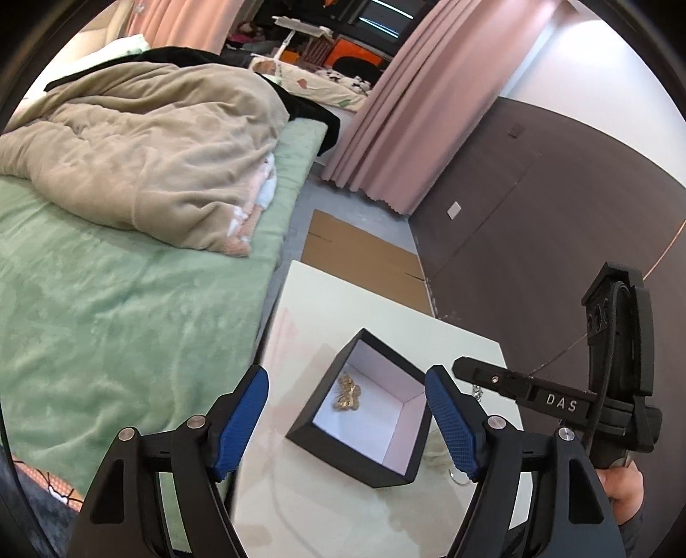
### So how much further back is the point at (482, 171) than the point at (515, 316), then (centimeters)?
The gap is 39 cm.

### So how much further back is the point at (413, 170) than the point at (148, 212), then (centimeters)?
The gap is 128 cm.

### So how much further back is the point at (334, 265) than the point at (254, 434), then (centimeters)?
The gap is 94 cm.

### At what distance from the camera does the point at (170, 164) appear (centimeters)?
The depth is 25 cm.

### Judging from the image, how far is the point at (254, 434) from the point at (515, 316) (centimeters)?
Roughly 92 cm.

### What distance separates the point at (170, 164) from the point at (413, 170) (centimeters)?
Around 156 cm.

